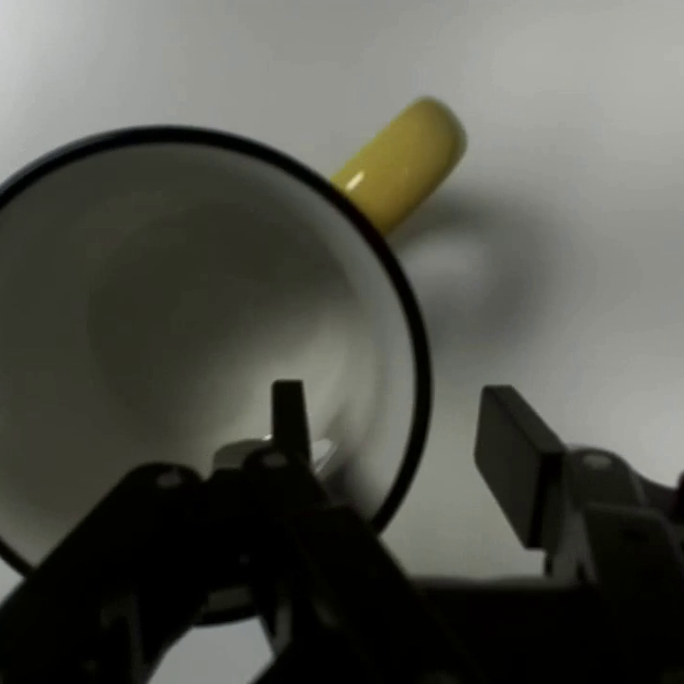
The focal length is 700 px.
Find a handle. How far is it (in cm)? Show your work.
Location: (409, 155)
Edges: (378, 132), (433, 190)
Size in pixels = √((433 - 378)² + (190 - 132)²) = 80 px
True size ≈ 1.9 cm
Depth = focal length × true size / size in pixels = 700 × 1.9 / 80 = 16.6 cm
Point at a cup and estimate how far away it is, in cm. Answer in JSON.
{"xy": [169, 274], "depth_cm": 20.5}
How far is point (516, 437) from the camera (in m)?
0.145
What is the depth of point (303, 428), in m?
0.142
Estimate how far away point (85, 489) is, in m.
0.173
